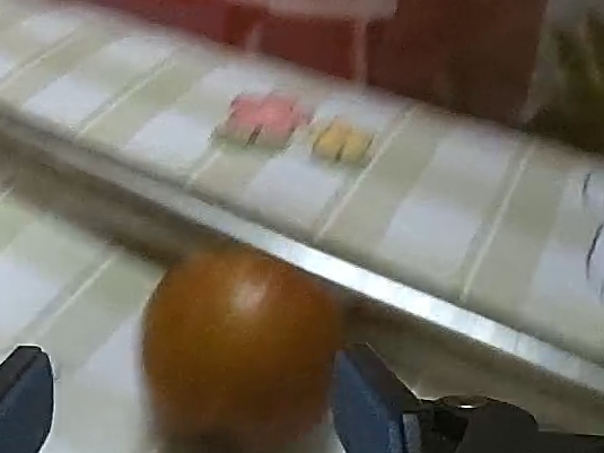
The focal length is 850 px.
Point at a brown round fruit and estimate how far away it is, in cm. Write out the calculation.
Pixel: (241, 336)
Edges: (223, 437), (255, 252)
Size in the image = √((255 - 223)² + (437 - 252)²) = 188 px
True size ≈ 5.8 cm
Distance = focal length × true size / size in the image = 850 × 5.8 / 188 = 26.2 cm
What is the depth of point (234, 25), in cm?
68.7
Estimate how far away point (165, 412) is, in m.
0.258
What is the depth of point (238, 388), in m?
0.243
